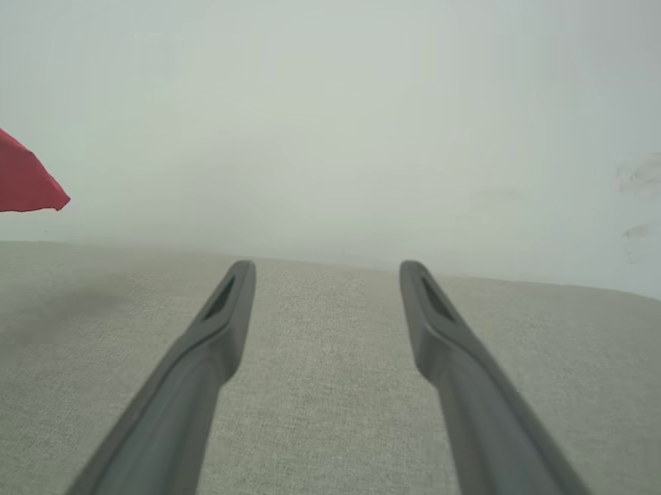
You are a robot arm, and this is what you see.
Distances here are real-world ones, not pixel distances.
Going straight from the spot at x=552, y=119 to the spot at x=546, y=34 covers 110 millimetres.
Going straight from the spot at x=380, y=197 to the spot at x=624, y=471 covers 452 millimetres.
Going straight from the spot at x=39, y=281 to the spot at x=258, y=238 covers 336 millimetres.
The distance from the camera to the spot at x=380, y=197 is 606 millimetres.
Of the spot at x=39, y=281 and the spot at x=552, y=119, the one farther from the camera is the spot at x=552, y=119.
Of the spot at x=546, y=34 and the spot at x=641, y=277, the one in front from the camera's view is the spot at x=546, y=34.
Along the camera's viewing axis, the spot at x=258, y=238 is 680 millimetres out.
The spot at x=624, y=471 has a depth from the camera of 237 millimetres.
